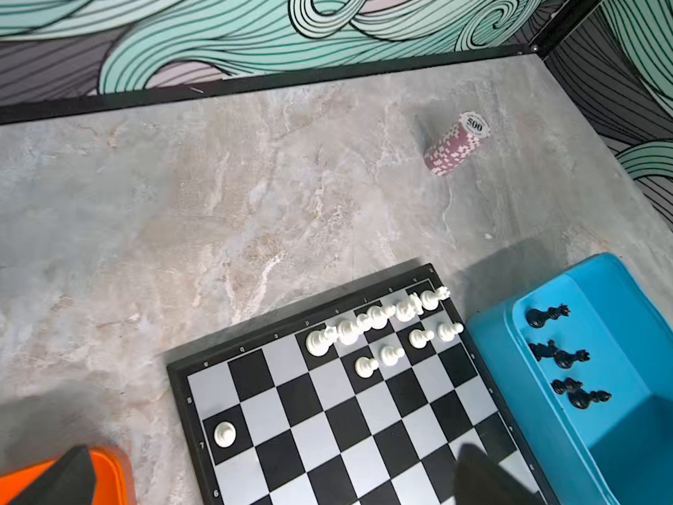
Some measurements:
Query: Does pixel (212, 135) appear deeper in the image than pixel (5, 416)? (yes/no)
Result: yes
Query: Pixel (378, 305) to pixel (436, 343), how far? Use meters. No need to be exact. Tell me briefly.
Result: 0.06 metres or so.
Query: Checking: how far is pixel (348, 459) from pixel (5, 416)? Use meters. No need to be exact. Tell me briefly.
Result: 0.26 metres or so.
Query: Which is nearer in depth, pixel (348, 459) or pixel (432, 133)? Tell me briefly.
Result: Pixel (348, 459), I think.
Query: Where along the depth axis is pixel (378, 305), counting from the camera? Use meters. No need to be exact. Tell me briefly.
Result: Estimated at 0.38 metres.
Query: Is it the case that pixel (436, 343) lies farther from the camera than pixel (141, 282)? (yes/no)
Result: yes
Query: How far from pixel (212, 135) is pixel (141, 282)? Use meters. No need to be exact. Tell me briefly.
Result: Approximately 0.17 metres.
